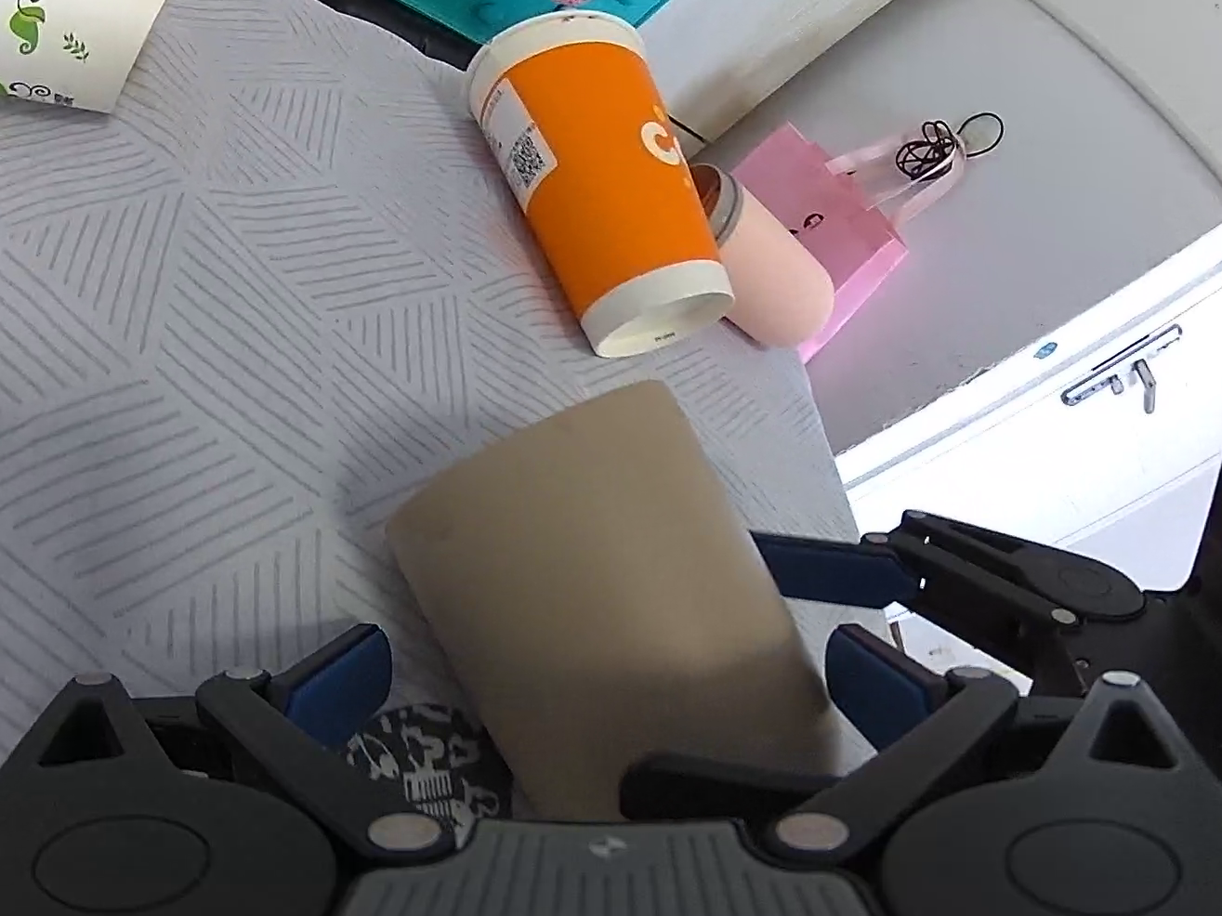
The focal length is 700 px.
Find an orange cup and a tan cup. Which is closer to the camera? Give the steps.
Orange cup: at (566, 103), depth ≈ 23.7 cm
Tan cup: at (597, 594), depth ≈ 12.1 cm
Compare the depths: 12.1 < 23.7
Closer to the camera: tan cup
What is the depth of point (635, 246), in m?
0.236
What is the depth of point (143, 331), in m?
0.140
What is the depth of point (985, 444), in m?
0.908
